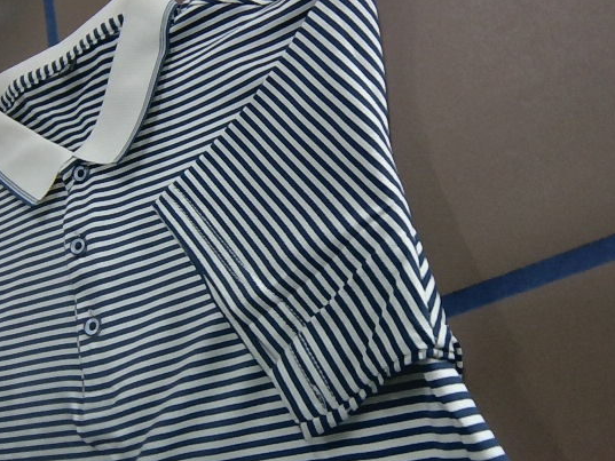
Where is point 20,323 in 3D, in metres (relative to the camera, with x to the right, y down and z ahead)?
(-0.187, 0.060, 0.346)

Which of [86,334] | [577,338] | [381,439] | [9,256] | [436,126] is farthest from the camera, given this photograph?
[9,256]

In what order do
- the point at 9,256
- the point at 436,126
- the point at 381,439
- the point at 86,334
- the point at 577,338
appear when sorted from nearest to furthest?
1. the point at 577,338
2. the point at 381,439
3. the point at 436,126
4. the point at 86,334
5. the point at 9,256

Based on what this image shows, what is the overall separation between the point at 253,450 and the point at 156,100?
0.709 ft

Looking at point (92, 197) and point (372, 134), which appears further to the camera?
point (92, 197)

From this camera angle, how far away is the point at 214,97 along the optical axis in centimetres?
31.8

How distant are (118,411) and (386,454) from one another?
0.15 metres

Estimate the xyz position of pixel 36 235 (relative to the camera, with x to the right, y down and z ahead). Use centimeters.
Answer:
(-18.4, 0.3, 35.8)

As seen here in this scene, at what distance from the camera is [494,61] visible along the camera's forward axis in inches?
9.93

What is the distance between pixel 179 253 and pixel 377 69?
14.9cm

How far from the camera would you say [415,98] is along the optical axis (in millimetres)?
267

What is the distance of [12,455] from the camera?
32.5cm

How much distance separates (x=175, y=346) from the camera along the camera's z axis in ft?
0.96

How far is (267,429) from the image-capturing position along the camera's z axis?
0.26 meters

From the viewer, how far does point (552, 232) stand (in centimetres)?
22.6

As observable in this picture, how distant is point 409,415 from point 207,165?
172mm

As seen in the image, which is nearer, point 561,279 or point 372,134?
point 561,279

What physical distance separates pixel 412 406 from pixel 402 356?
0.03m

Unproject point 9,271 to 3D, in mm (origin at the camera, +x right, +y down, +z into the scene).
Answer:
(-203, 28, 361)

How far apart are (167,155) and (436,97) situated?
6.46 inches

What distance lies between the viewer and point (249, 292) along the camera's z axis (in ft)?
0.89

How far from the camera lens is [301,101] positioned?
282 mm

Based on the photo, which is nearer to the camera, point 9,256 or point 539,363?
point 539,363
